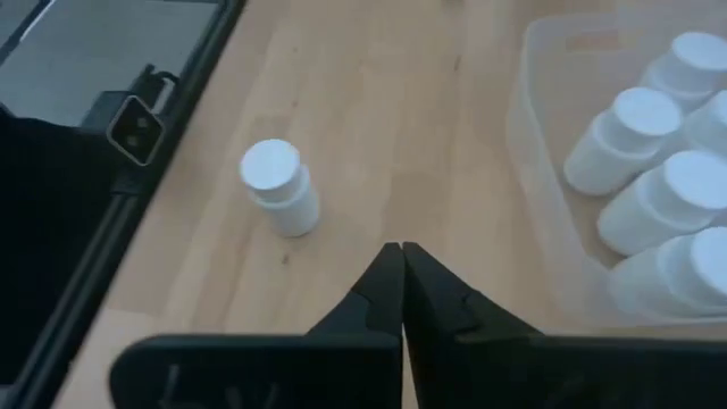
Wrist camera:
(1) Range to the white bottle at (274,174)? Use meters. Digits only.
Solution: 0.212
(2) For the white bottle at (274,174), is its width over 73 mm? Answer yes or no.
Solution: no
